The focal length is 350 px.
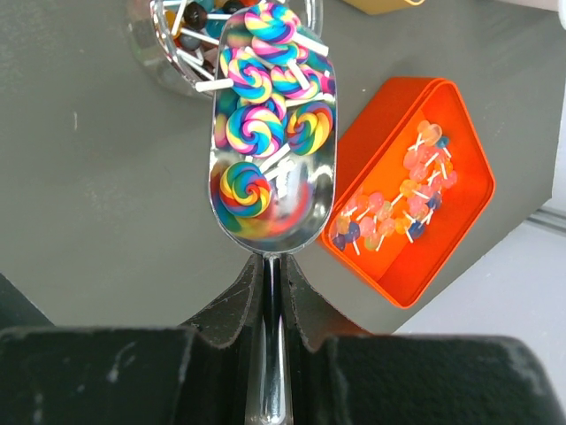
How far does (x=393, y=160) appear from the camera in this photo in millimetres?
381

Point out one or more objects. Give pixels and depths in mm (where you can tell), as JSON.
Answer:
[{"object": "metal scoop", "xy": [275, 133], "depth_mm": 129}, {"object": "small glass jar", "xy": [155, 53]}]

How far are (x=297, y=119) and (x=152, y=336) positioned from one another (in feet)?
0.36

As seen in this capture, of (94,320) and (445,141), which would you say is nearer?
(94,320)

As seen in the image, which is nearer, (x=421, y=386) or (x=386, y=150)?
(x=421, y=386)

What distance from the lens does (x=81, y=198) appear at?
24.1cm

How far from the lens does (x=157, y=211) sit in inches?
10.67

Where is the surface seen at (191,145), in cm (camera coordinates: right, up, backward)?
(-7.1, 5.4, -26.7)

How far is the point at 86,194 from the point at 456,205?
40.1 cm

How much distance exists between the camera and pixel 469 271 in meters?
0.59

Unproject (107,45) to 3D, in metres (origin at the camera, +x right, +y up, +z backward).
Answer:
(-0.112, 0.108, -0.218)

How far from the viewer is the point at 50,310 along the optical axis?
0.26 metres

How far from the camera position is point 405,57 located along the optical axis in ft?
1.13

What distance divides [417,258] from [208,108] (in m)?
0.30

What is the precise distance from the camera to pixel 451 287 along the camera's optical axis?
0.58 metres

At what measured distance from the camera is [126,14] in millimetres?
216

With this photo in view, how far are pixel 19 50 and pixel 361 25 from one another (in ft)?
0.85
